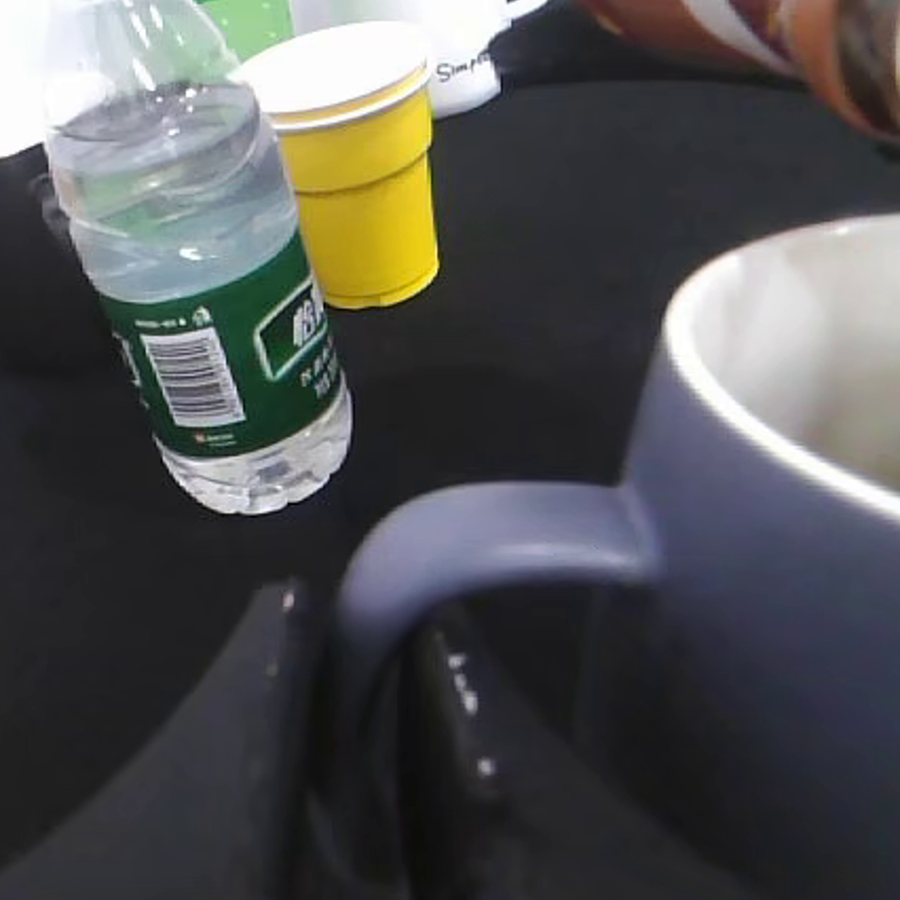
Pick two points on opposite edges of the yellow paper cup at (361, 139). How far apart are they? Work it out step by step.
Real span ≈ 10.4 cm
Edges: (322, 30), (418, 294)
Apparent span = √((418 − 322)² + (294 − 30)²) = 281 px
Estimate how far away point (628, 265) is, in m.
0.363
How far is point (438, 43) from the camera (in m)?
0.491
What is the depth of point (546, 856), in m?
0.068
